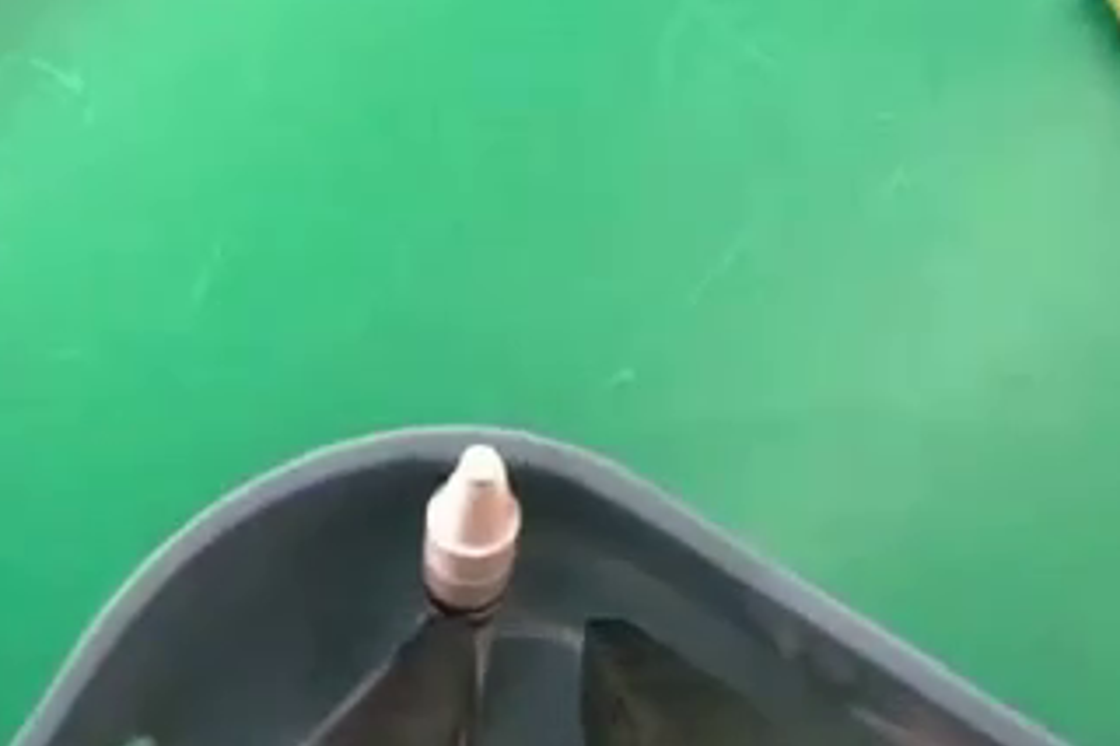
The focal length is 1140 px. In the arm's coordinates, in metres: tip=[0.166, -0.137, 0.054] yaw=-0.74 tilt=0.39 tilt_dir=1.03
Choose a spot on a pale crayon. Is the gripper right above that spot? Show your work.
Pale crayon: at (470, 516)
Going straight down, the gripper lands at: (528, 610)
Gap right in the image ≈ -0.005 m
Gap up in the image ≈ 0.014 m
Image right, in the arm's axes = (cos(yaw), sin(yaw)) = (cos(-0.74), sin(-0.74)) = (0.738, -0.674)
Image up, in the arm's axes = (-sin(yaw), cos(yaw)) = (0.674, 0.738)
Move = gap right × image right + gap up × image up = -0.005 × (0.738, -0.674) + 0.014 × (0.674, 0.738) = (0.006, 0.014) m
Goal = tip + move = (0.166, -0.137) + (0.006, 0.014) = (0.172, -0.123) m
Length of the move = √(0.006² + 0.014²) = 0.015 m
Lined up (within 0.02 m)? 0.015 < 0.02, so yes
